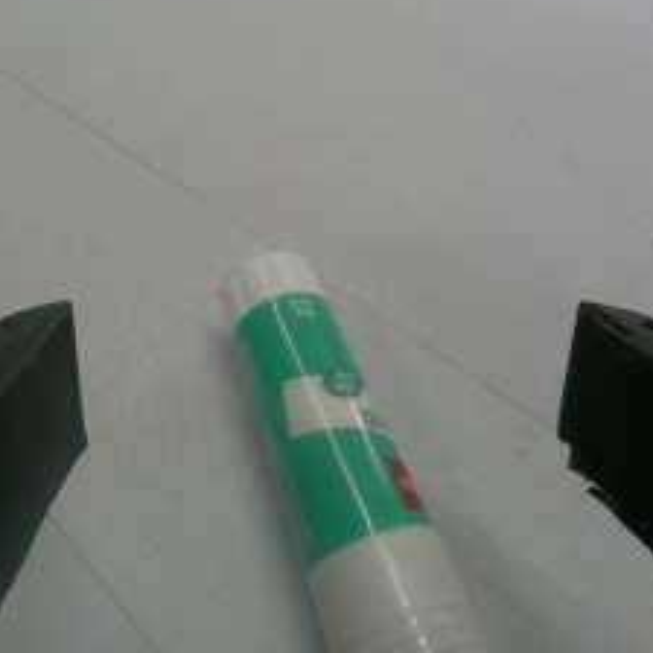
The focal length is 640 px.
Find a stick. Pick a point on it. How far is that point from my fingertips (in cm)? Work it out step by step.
Where the fingertips would meet: pixel (314, 339), depth: about 11.2 cm
Stick: pixel (339, 459), depth: about 12.0 cm
Ahead = object depth - fingertip depth = 12.0 - 11.2 = 0.8 cm
Right of the fingertips: about 0.5 cm
Down from the fingertips: about 2.3 cm
Straight-line distance = sqrt(ahead^2 + right^2 + down^2) = sqrt(0.8^2 + 0.5^2 + 2.3^2) = 2.5 cm
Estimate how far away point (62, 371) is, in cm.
9.2
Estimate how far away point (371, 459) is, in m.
0.120
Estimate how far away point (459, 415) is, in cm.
15.2
